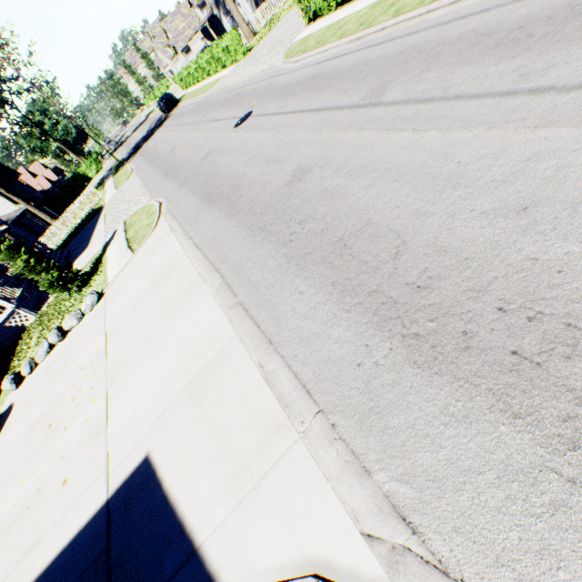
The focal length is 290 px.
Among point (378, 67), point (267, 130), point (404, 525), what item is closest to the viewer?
point (404, 525)

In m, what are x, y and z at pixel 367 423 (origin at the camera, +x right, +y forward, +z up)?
(0.78, 2.96, -1.34)

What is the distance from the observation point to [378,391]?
3068 millimetres

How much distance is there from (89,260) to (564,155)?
17.9m

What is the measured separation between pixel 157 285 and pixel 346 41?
10.6 metres

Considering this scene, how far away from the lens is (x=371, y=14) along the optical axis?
10180 mm

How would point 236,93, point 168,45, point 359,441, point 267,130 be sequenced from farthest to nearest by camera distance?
point 168,45
point 236,93
point 267,130
point 359,441

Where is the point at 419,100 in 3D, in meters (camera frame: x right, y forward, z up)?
(2.50, 5.66, 3.71)

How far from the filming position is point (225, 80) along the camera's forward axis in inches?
891

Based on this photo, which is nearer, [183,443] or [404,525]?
[404,525]

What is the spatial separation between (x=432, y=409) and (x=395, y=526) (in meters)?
1.00

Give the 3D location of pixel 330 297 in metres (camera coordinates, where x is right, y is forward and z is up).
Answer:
(0.57, 4.17, -0.10)

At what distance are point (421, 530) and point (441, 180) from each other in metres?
4.12

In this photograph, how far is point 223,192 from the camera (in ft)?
29.9

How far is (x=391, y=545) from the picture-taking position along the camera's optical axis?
2.35 meters

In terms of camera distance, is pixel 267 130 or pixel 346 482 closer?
pixel 346 482

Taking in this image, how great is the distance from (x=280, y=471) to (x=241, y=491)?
552 mm

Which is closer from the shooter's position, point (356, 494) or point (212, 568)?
point (356, 494)

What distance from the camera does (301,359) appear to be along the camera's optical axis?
3.87 m

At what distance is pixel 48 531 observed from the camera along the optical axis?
4.95 meters

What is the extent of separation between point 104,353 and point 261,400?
5.91m

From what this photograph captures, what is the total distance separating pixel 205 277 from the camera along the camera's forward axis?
6.65 metres

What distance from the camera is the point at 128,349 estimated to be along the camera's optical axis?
6.89 metres
